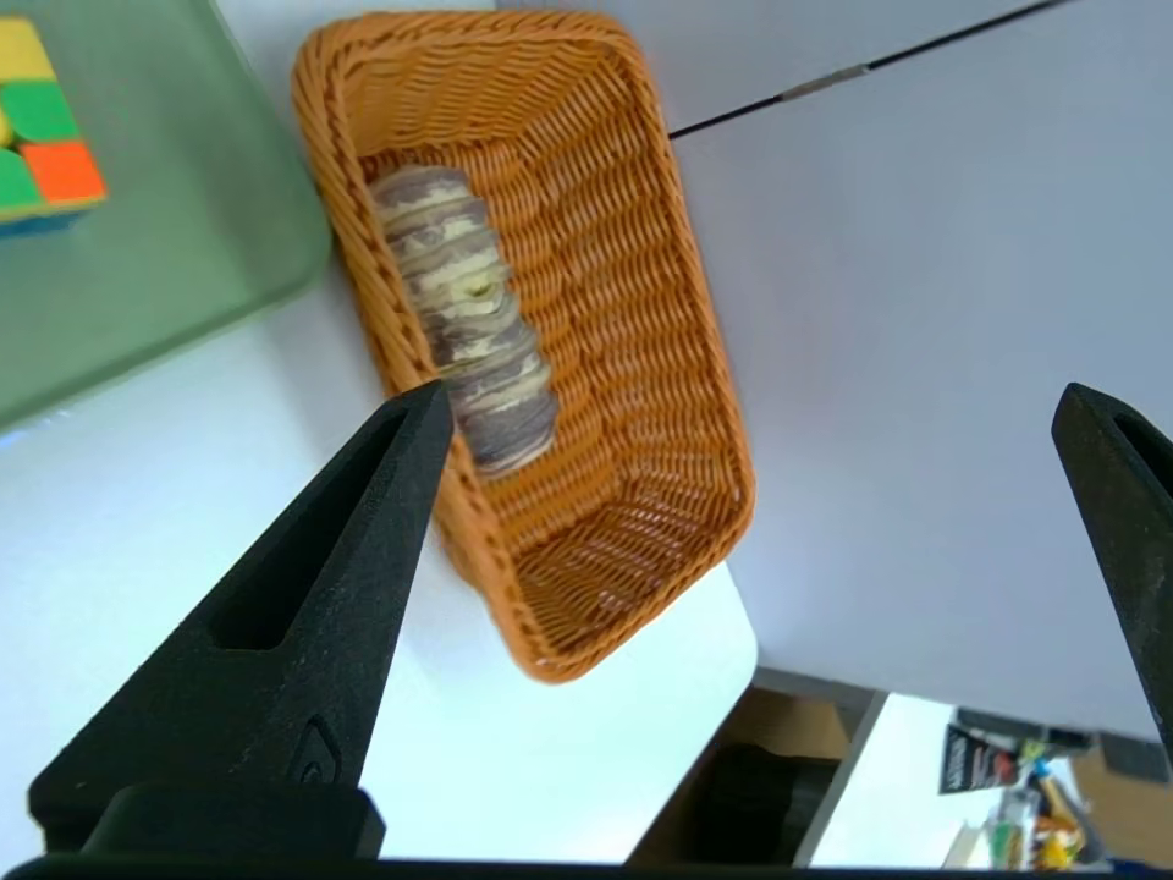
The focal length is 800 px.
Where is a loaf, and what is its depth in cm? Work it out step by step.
Pixel: (467, 318)
Opposite edges: (412, 165), (528, 464)
Size in pixels = √((528 − 412)² + (464 − 165)²) = 321 px
Real size ≈ 15.0 cm
Distance = focal length × real size / size in pixels = 800 × 15.0 / 321 = 37.4 cm
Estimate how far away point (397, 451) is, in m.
0.100
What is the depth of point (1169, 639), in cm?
8.7
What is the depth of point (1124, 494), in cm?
9.8
